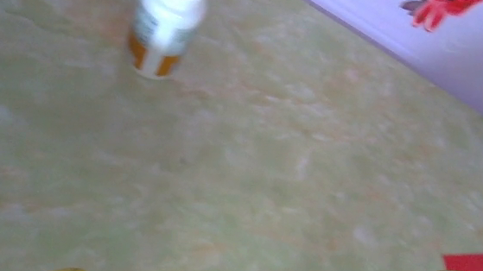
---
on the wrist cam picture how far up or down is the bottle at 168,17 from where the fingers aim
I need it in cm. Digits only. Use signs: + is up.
4.3
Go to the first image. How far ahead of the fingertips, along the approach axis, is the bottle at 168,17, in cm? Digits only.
19.6
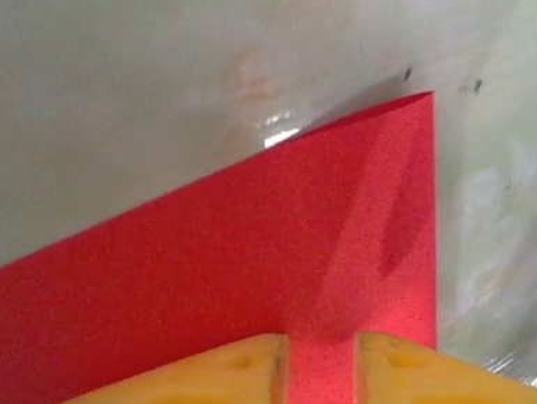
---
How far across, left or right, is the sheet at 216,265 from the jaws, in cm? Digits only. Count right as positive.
-1.4
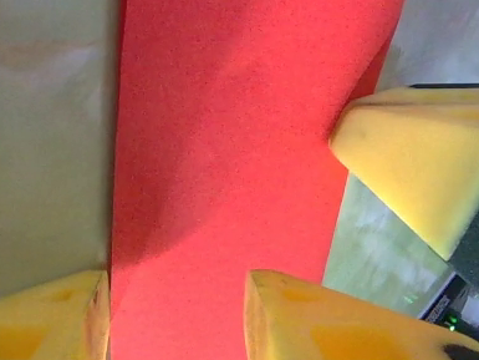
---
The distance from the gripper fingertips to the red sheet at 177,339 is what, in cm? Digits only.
3.8
